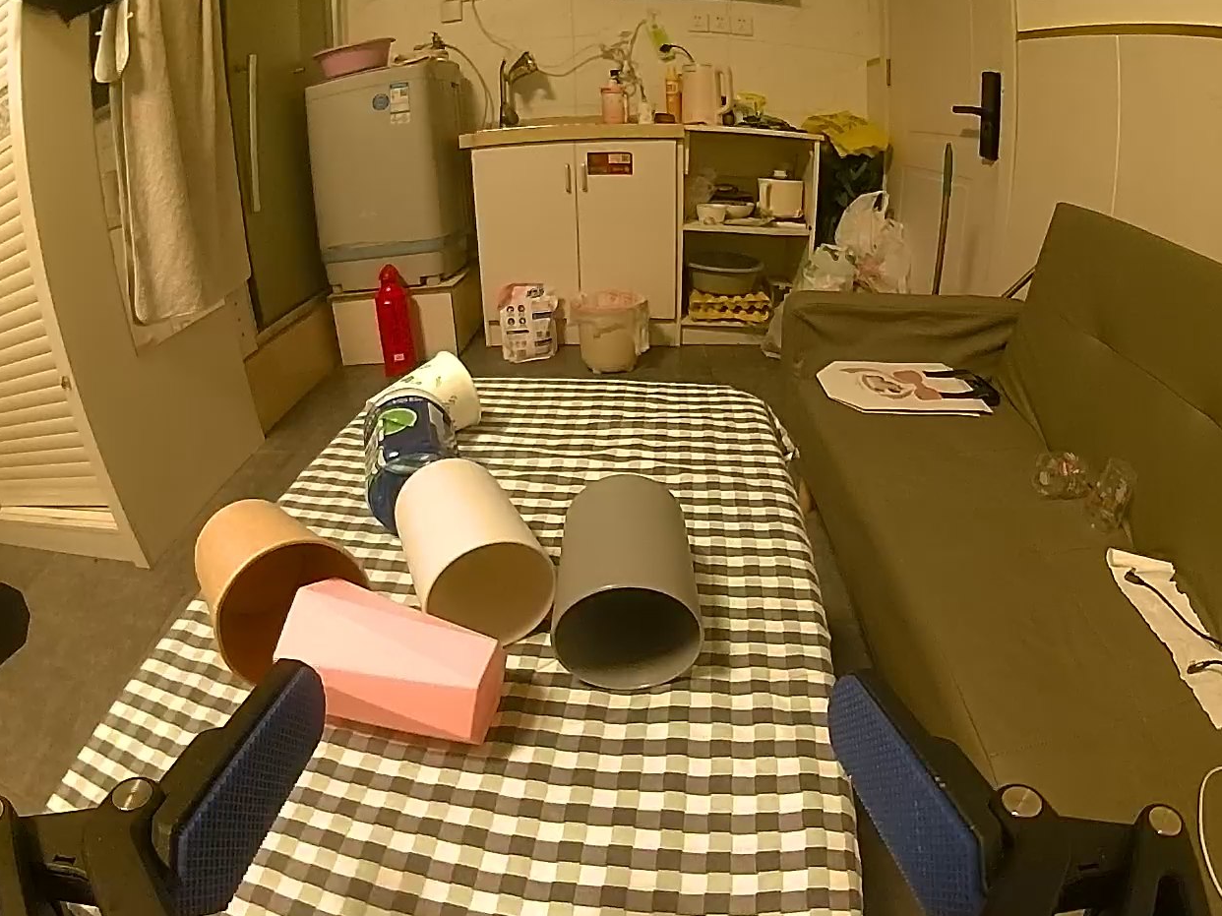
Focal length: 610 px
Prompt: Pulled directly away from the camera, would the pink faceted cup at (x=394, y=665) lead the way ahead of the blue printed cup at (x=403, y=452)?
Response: No

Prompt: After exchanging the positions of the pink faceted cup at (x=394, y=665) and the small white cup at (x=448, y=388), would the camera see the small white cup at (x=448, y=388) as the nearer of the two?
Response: Yes

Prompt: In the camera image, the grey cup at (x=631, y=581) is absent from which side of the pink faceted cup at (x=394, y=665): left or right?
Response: Left

